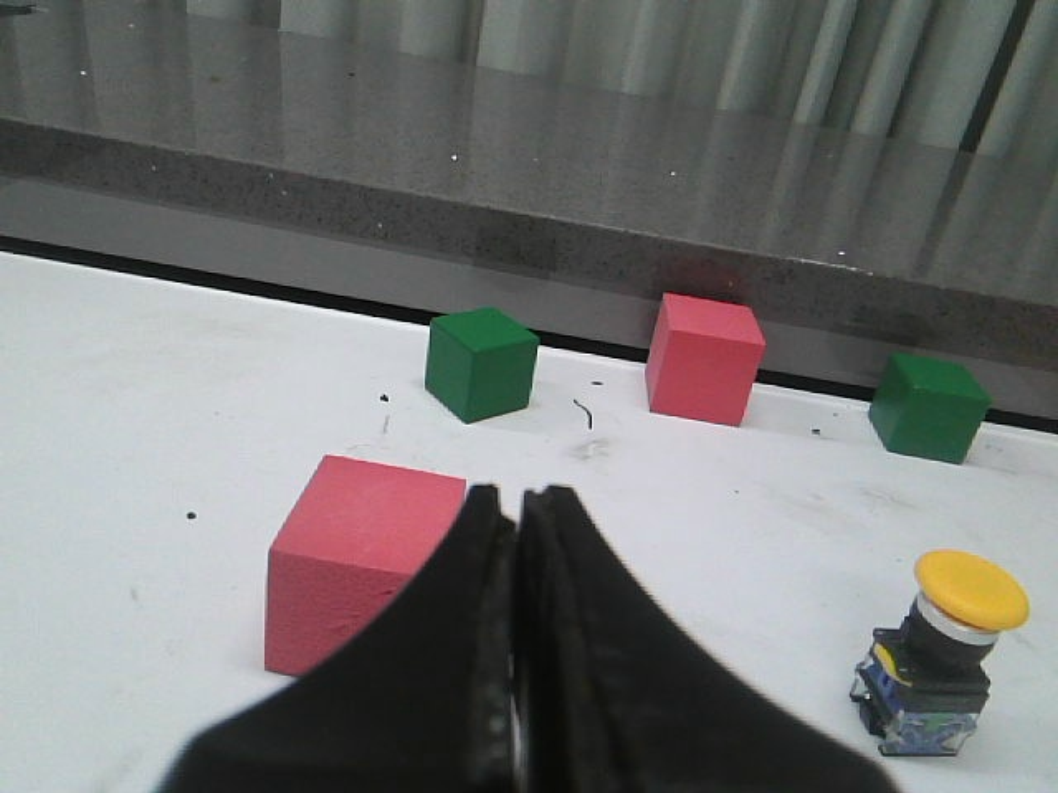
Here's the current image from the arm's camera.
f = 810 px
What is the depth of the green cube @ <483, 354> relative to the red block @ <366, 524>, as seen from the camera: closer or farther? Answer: farther
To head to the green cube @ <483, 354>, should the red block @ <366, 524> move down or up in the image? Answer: up
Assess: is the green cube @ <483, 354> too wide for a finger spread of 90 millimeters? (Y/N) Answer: N.
